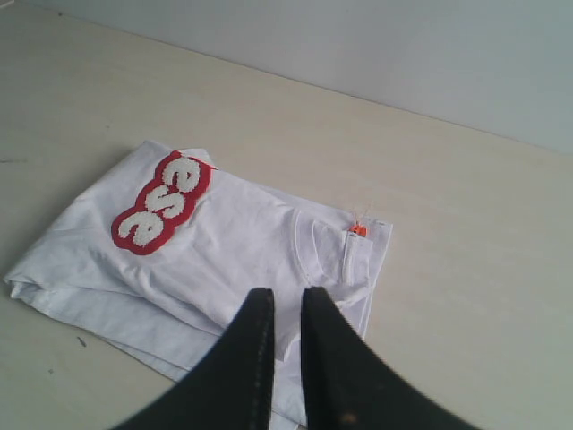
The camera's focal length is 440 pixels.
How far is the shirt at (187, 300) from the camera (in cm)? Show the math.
Physical span ≈ 20.6 cm
Edges: (153, 369), (248, 182)
Span in pixels = √((248 − 153)² + (369 − 182)²) = 210 px
Distance from the camera = focal length × physical span / span in pixels = 440 × 20.6 / 210 = 43.2 cm
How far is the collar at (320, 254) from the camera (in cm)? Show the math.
Physical span ≈ 7.8 cm
Edges: (294, 243), (368, 274)
Span in pixels = √((368 − 294)² + (274 − 243)²) = 80 px
Distance from the camera = focal length × physical span / span in pixels = 440 × 7.8 / 80 = 42.9 cm
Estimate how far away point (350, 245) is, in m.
0.43
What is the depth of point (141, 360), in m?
0.39
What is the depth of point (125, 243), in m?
0.45
